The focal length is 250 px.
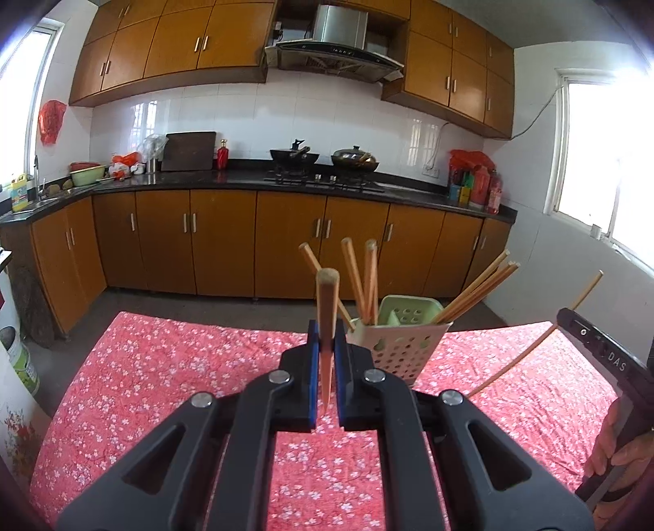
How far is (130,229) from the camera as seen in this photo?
3.784 feet

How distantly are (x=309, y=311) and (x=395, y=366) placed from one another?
1.240m

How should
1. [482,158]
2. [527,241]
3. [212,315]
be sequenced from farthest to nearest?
[482,158], [527,241], [212,315]

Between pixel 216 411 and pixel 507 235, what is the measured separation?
219.1 centimetres

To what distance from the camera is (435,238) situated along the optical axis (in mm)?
1528

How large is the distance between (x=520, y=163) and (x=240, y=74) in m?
2.159

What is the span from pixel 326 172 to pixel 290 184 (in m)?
0.406

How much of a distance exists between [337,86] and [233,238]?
4.322 ft

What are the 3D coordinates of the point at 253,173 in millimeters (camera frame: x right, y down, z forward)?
(-464, -596, 1486)

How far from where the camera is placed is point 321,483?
20.7 centimetres

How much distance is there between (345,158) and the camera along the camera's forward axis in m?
1.428

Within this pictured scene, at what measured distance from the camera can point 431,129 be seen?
1.727 metres

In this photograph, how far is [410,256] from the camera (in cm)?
155.4

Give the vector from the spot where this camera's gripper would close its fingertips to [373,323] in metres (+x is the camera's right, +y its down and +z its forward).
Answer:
(0.054, 0.030, 0.146)

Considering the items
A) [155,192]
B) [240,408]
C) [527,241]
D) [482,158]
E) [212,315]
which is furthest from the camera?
[482,158]

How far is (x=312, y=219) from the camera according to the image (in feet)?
4.401

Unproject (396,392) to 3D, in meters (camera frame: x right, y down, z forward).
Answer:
(0.022, 0.039, 0.069)

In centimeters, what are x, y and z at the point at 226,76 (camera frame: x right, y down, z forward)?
(-65.2, -124.1, 119.2)

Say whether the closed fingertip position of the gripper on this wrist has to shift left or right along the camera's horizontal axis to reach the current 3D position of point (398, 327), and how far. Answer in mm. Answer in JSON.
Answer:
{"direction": "right", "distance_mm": 86}

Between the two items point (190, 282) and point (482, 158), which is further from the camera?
point (482, 158)

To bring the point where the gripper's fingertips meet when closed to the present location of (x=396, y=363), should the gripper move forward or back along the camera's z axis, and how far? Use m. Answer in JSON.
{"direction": "forward", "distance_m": 0.190}

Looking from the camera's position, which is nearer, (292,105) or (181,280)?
(181,280)

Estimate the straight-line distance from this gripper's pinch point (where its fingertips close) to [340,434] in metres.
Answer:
0.233

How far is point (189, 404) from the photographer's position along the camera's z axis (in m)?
0.060

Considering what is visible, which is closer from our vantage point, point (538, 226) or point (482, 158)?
point (538, 226)

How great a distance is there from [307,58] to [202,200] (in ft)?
3.546

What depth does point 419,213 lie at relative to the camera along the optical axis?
1429mm
